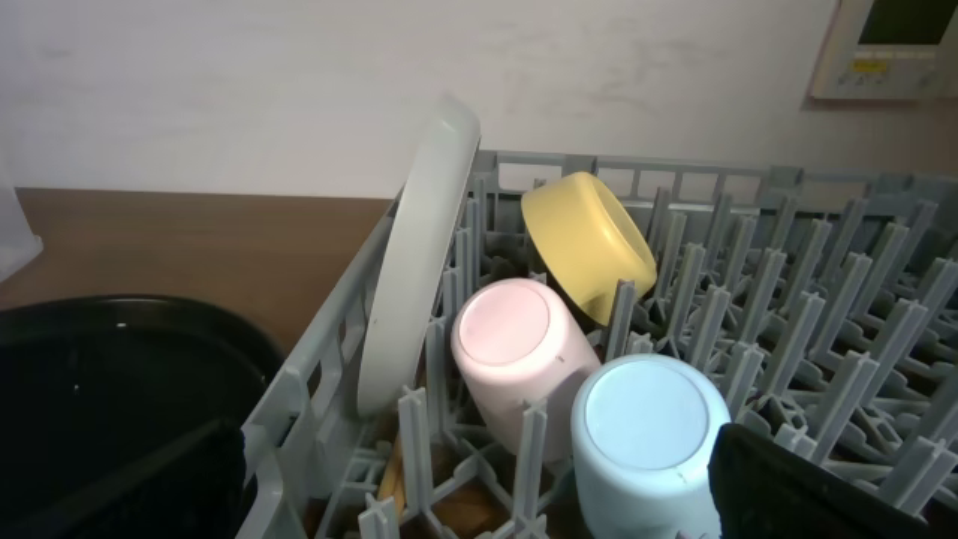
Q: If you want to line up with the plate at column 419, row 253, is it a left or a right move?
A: left
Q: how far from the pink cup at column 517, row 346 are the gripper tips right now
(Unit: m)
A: 0.127 m
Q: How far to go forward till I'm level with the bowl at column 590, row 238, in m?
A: 0.235 m
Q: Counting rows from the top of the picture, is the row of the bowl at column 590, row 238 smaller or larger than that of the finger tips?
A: smaller
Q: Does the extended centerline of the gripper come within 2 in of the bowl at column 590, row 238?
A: nope
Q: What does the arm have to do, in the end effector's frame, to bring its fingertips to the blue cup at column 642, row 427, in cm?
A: right: 6.3 cm; down: 6.0 cm; forward: 7.0 cm
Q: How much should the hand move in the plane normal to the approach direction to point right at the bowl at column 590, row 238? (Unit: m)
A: right: 0.077 m; down: 0.047 m
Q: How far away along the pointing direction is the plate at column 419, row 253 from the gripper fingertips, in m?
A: 0.121 m
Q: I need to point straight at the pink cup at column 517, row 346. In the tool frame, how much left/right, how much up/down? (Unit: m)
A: right: 0.019 m; down: 0.053 m
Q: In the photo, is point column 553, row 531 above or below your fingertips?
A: below
